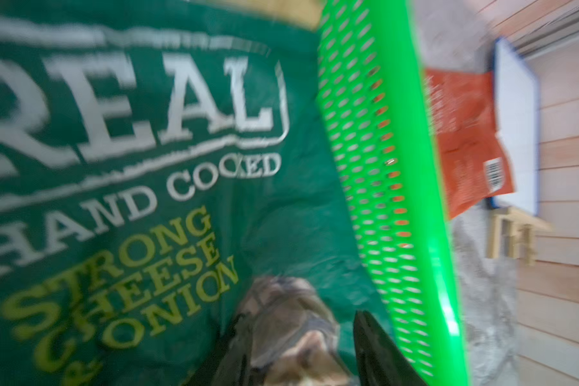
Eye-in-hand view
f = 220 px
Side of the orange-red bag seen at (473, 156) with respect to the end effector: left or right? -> right
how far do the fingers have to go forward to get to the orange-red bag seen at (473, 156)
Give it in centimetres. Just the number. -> 23.5
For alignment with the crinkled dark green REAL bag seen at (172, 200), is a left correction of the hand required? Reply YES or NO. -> YES
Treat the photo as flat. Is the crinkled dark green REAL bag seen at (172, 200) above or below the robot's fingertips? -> above
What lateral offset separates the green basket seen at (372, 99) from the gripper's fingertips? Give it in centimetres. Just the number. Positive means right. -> 3.9
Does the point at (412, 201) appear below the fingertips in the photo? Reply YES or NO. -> NO
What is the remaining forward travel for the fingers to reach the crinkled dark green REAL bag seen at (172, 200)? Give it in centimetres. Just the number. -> 2.5
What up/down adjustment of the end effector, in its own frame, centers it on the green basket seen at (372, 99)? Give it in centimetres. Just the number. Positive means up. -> 7.9
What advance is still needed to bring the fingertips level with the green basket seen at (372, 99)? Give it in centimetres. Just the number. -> 7.1
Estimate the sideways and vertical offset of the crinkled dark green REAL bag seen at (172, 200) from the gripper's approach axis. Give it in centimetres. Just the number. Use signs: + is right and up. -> (-6.0, 4.2)
